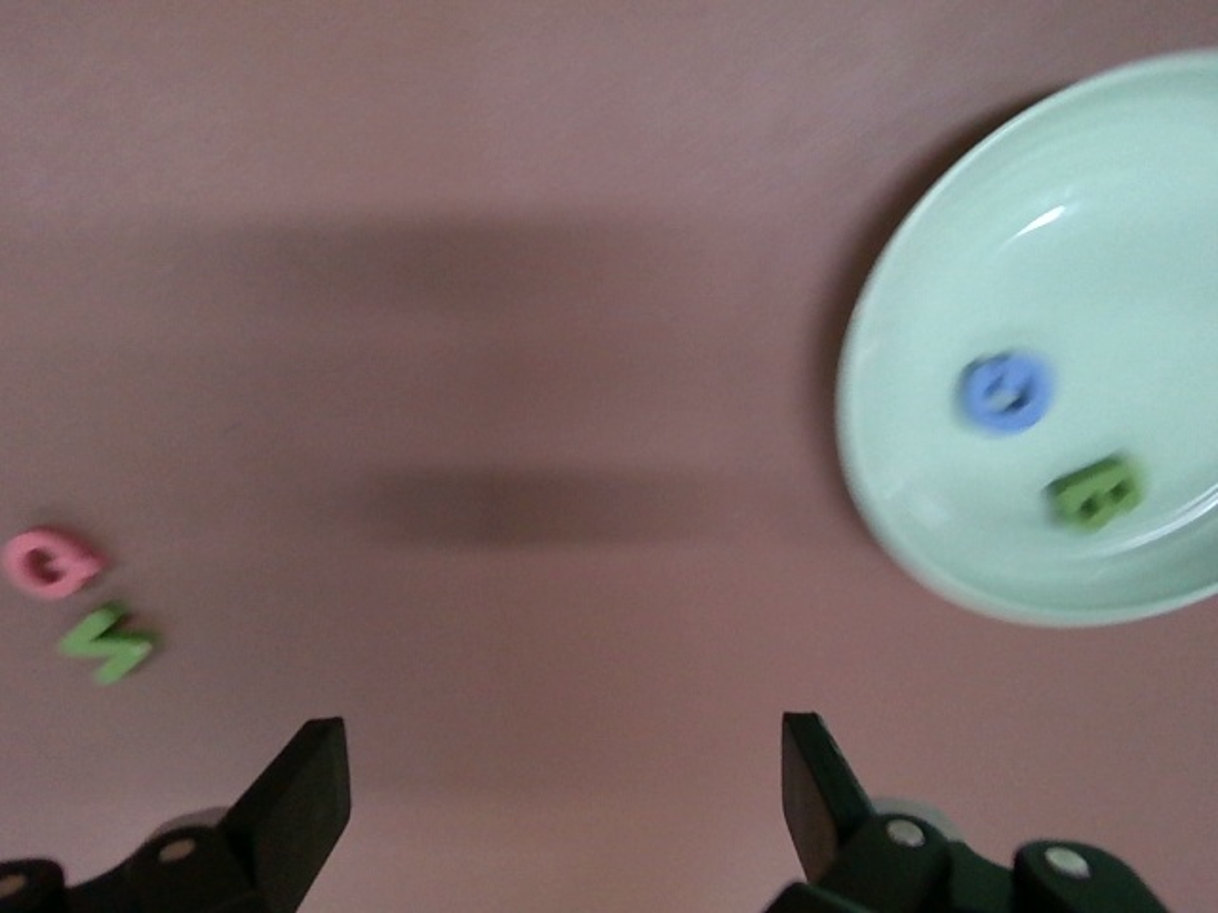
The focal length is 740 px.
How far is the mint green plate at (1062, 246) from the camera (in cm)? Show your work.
Actual size: about 18.7 cm
Edge pixels: (1027, 111), (1027, 622)
Apparent size = 622 - 111 = 511 px
Depth = focal length * actual size / apparent size = 740 * 18.7 / 511 = 27.1 cm
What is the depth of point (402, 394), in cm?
29.0
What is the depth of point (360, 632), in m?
0.330
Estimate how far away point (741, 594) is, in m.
0.318
